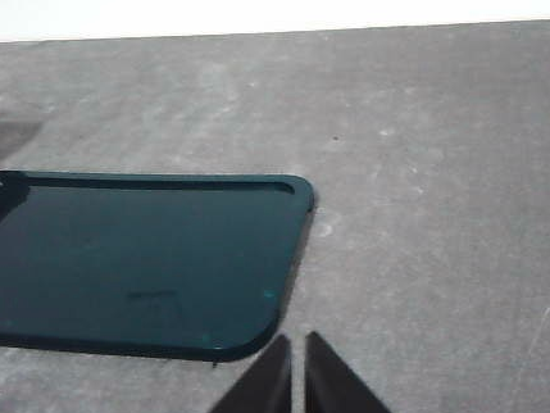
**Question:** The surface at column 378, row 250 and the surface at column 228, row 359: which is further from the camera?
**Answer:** the surface at column 378, row 250

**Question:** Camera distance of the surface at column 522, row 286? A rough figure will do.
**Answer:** 297 mm

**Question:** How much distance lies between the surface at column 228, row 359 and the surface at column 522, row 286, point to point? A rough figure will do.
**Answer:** 155 mm

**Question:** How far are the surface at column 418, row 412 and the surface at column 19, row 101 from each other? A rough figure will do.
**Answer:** 525 mm

